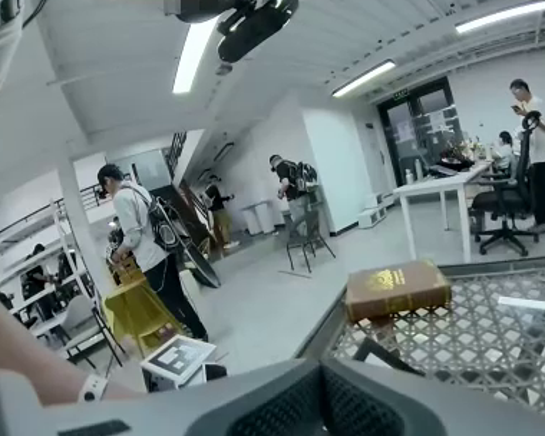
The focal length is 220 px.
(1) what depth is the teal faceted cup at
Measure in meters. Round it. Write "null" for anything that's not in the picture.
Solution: null
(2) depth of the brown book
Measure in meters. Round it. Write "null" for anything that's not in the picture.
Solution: 0.4 m.
